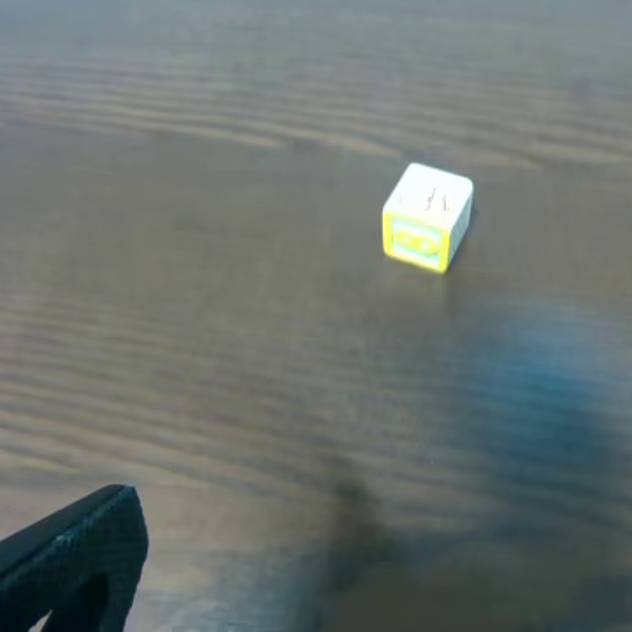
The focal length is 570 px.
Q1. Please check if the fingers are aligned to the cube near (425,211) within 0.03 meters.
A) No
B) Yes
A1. B

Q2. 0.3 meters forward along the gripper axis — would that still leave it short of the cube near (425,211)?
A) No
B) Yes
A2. A

